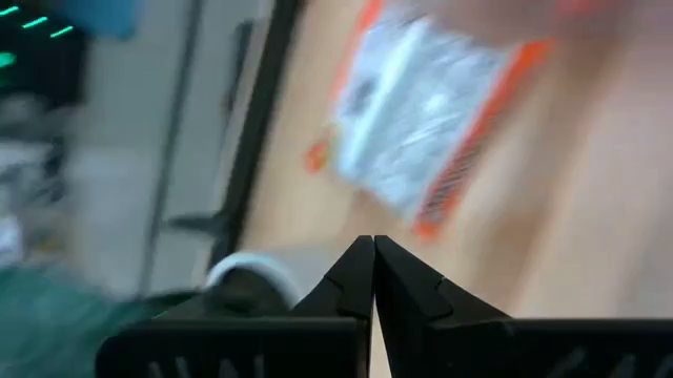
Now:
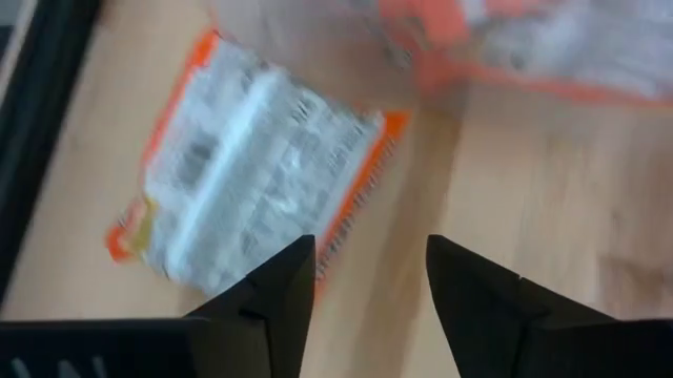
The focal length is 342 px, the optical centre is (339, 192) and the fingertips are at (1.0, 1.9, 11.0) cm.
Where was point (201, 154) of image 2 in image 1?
[368, 89]
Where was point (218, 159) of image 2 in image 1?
[380, 89]
